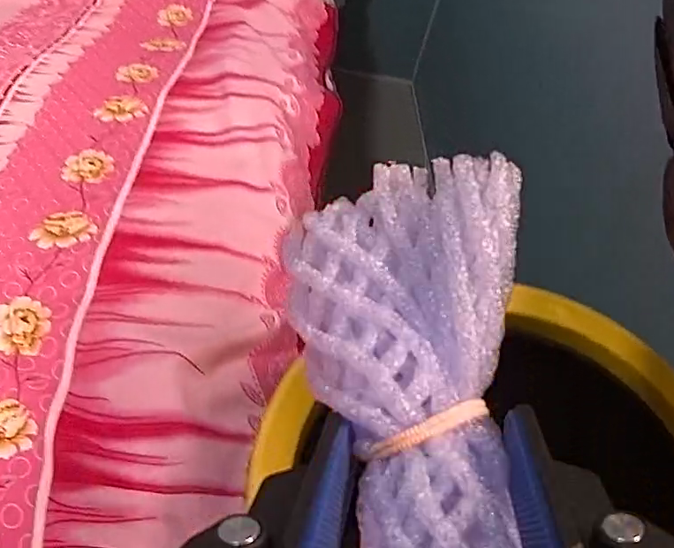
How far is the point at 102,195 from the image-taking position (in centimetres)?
42.0

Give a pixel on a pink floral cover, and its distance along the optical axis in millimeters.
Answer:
[29, 133], 468 millimeters

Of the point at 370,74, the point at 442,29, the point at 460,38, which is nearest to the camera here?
the point at 460,38

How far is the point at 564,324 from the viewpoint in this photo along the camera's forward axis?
0.306 metres

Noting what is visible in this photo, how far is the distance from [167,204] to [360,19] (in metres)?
1.376

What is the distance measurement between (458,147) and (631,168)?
2.137ft

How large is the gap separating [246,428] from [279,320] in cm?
9.0

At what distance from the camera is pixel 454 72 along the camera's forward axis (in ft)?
4.130

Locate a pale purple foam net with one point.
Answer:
(411,330)

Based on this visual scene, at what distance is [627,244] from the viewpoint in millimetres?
518

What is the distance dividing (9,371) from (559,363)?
1.157 feet

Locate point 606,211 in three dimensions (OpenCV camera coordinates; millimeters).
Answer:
(306, -74, 566)

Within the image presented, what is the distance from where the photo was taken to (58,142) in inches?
18.28

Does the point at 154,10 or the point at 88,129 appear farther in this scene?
the point at 154,10

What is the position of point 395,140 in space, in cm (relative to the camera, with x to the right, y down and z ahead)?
(15.1, -35.9, 143.2)

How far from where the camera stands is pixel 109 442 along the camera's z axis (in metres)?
0.280

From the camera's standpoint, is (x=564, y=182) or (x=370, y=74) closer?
(x=564, y=182)

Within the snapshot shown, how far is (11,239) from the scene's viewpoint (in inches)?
14.79

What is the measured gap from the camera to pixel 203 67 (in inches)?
22.51
